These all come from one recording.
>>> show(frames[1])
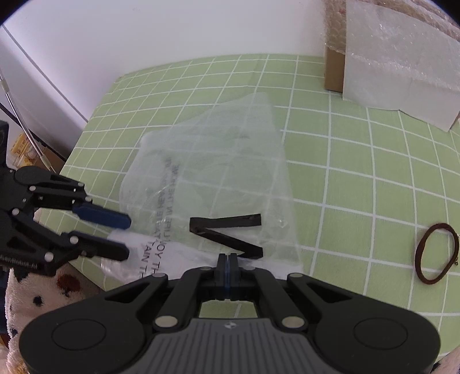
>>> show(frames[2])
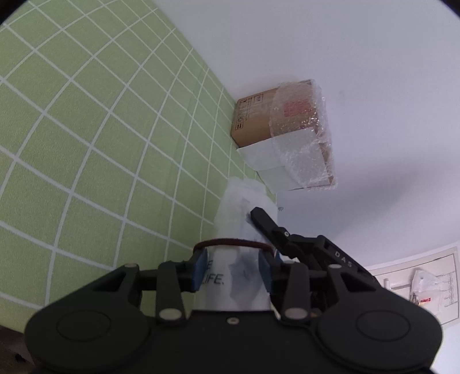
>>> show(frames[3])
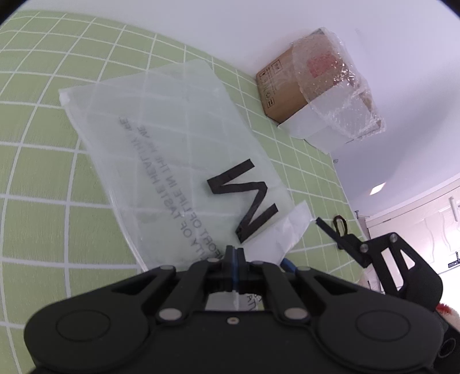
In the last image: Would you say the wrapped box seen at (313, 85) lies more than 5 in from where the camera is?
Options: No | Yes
Yes
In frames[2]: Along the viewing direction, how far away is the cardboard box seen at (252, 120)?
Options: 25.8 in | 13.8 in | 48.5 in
13.8 in
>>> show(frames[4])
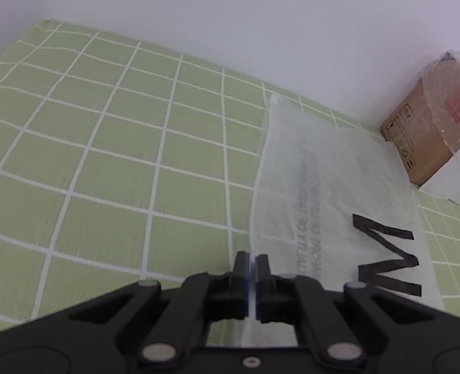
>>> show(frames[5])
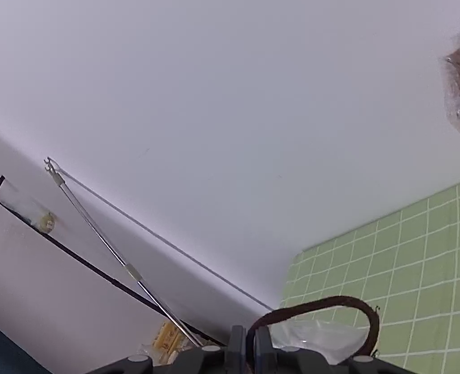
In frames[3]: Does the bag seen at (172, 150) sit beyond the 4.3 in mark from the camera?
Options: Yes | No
Yes
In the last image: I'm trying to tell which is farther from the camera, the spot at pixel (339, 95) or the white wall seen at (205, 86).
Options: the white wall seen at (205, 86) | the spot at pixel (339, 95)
the white wall seen at (205, 86)
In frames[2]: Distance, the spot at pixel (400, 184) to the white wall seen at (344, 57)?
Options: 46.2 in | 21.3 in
21.3 in
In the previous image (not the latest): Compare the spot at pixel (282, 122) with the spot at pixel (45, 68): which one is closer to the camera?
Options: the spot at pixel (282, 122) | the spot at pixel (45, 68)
the spot at pixel (45, 68)
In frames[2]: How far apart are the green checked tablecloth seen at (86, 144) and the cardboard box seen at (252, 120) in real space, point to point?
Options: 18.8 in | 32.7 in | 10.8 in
10.8 in
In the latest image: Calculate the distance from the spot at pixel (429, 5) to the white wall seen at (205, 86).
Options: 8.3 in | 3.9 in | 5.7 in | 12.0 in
12.0 in
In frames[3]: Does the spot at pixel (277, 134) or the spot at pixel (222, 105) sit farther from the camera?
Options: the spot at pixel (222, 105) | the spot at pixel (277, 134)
the spot at pixel (277, 134)
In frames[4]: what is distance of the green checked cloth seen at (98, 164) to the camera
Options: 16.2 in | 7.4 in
7.4 in
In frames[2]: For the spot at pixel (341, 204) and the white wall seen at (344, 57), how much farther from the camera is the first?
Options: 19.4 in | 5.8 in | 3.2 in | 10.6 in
19.4 in
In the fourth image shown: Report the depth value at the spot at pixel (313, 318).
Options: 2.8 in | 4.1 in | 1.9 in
2.8 in
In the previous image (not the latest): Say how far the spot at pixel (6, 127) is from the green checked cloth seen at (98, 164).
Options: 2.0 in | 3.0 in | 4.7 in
3.0 in
